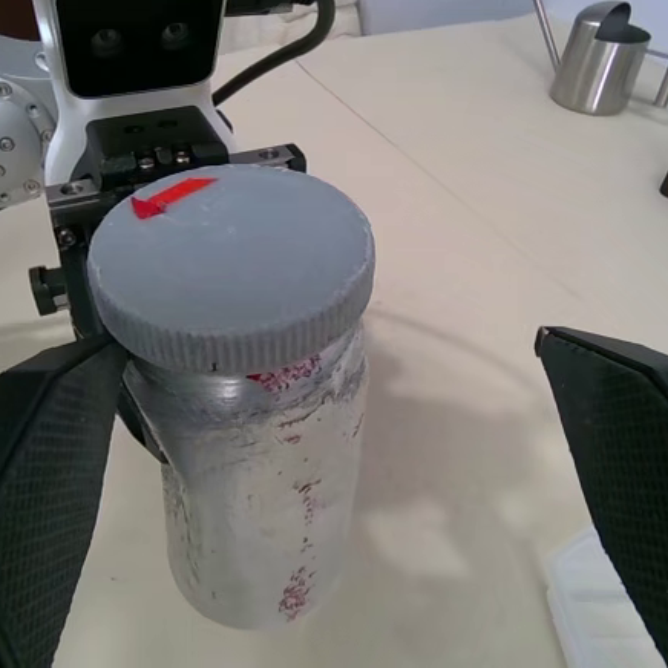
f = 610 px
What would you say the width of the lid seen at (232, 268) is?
1.8 inches
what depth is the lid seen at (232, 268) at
3.9 inches
